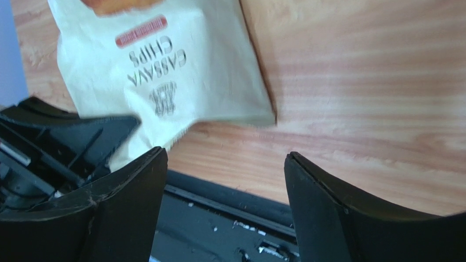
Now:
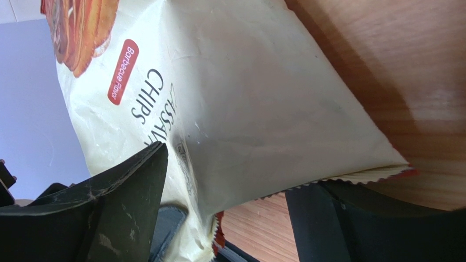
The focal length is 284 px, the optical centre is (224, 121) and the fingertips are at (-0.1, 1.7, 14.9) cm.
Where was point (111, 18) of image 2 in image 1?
[156, 0]
